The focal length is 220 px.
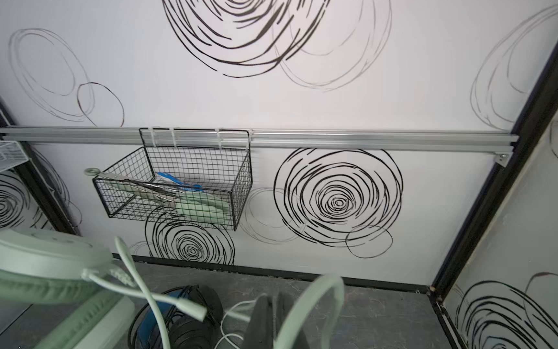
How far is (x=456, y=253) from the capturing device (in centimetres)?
56.1

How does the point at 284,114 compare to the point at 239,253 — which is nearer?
the point at 284,114

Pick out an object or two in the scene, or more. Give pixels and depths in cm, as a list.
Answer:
- black headset (184, 344): 43.0 cm

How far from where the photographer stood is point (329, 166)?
1.728 feet

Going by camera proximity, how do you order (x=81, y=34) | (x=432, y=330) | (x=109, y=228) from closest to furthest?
(x=81, y=34), (x=432, y=330), (x=109, y=228)

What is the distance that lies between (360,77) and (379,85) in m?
0.04

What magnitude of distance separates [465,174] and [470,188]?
0.125 feet

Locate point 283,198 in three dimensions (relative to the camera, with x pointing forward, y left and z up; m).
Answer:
(0.587, -0.010, -0.061)

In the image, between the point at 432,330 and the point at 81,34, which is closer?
the point at 81,34

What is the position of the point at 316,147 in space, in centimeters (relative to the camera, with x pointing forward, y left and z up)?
(50.9, -8.5, 5.8)

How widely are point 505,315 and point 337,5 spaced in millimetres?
654

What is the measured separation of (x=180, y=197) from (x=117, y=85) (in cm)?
31.5

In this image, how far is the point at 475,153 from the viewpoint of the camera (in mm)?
466

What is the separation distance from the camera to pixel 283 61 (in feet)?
1.41

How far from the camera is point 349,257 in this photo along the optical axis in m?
0.64

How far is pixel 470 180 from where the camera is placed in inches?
19.40

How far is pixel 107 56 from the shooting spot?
467 millimetres

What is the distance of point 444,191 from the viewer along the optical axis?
513 millimetres
